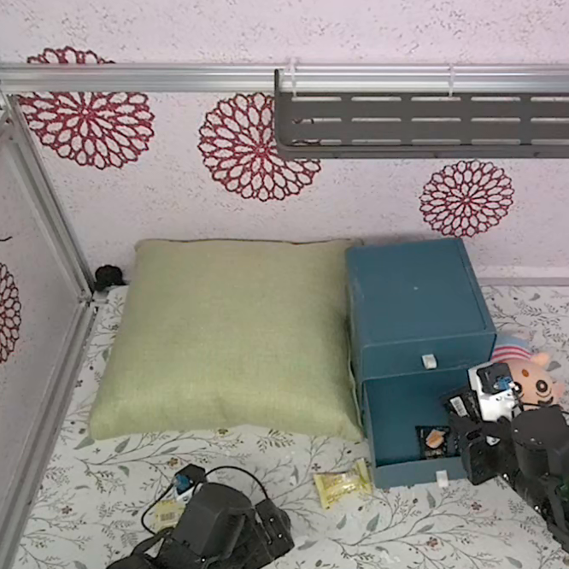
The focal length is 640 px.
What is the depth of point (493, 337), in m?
0.877
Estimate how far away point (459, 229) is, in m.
1.212
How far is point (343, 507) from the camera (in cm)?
94.7
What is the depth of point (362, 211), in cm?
117.4
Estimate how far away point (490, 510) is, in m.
0.944
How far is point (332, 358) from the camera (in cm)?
100.1
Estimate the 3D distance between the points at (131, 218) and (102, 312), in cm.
19.1
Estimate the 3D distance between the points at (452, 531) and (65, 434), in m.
0.634
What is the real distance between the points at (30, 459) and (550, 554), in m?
0.837
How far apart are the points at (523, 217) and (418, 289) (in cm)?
38.2
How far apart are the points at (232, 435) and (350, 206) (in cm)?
45.9
